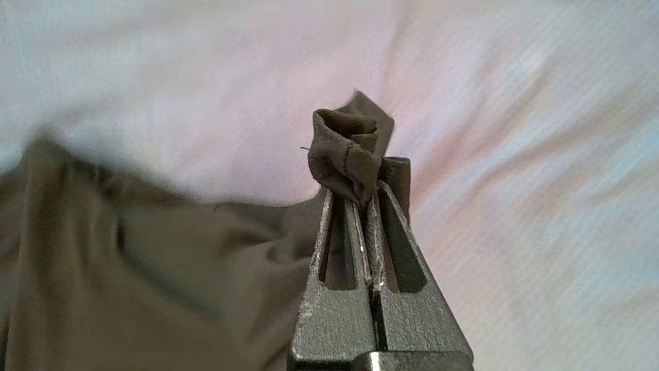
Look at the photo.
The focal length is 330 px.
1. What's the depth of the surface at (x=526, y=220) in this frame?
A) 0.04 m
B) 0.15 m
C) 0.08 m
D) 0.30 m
D
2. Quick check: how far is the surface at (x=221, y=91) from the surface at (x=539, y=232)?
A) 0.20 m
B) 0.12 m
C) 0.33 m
C
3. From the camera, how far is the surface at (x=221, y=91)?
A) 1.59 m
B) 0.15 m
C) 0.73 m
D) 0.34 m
D
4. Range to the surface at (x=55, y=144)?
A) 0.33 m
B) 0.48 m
A
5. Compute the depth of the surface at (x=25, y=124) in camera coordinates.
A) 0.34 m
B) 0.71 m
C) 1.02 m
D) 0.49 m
A
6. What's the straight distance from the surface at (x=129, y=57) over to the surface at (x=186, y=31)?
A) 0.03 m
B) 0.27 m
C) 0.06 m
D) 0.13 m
C
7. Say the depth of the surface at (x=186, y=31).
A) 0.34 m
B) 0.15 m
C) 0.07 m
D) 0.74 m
A
